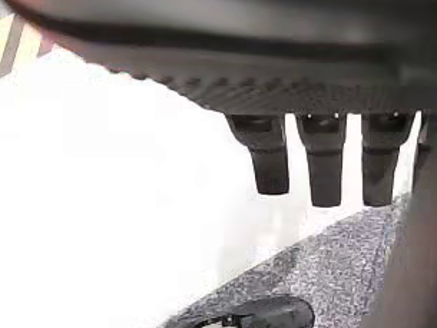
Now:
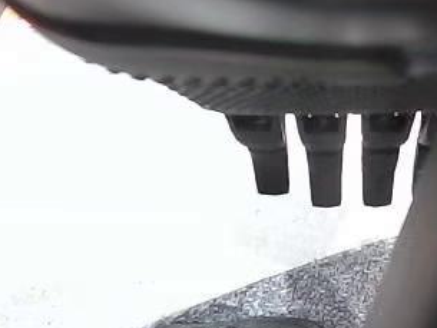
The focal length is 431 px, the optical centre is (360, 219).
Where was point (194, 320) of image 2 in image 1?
[196, 314]
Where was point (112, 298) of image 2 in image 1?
[129, 302]
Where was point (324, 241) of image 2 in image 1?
[296, 230]
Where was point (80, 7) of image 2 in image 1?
on the gripper
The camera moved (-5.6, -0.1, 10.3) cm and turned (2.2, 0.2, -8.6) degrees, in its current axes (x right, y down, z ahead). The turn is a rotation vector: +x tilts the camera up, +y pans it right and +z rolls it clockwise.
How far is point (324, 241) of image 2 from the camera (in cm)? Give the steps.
Same point in image 1: (296, 230)
Lens distortion: small
With the camera's turn undone = (296, 230) rotated by (-2.2, -0.2, 8.6) degrees = (292, 237)
Shift in x = 292 - 324 = -32 px
Pixels from centre = 292 - 360 = -68 px
Depth = (focal length * move right - pixels from centre * move ahead) / shift = (431 * (-5.6) - (-68) * 10.3) / (-32) = (-2413.6 - (-700.4)) / (-32) = -1713.2 / (-32) = 53.5 cm
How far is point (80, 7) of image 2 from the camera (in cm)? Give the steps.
Same point in image 1: it moves with the camera, so can't triangulate
Depth: about 6.6 cm
